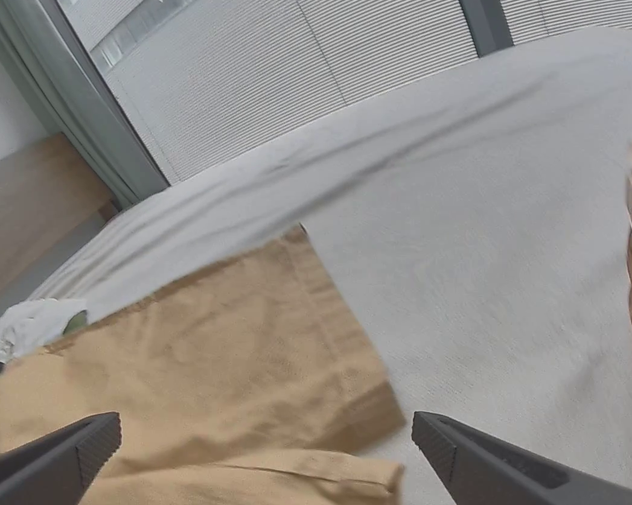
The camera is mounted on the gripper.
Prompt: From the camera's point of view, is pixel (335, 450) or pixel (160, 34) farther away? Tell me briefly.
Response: Pixel (160, 34) is farther.

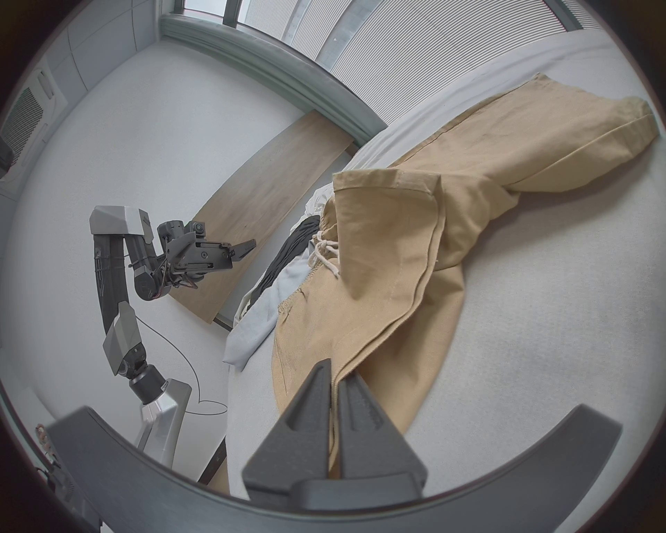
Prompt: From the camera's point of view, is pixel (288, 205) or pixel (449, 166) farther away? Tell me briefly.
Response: Pixel (288, 205) is farther.

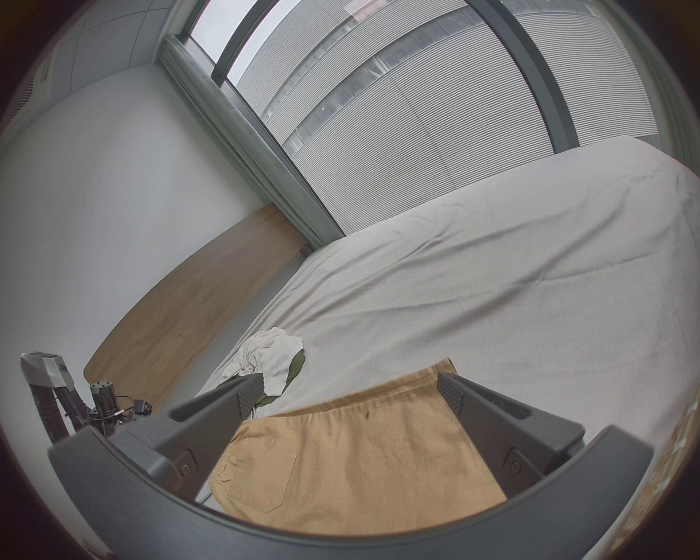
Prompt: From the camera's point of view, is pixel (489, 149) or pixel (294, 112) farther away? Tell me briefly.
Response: Pixel (294, 112) is farther.

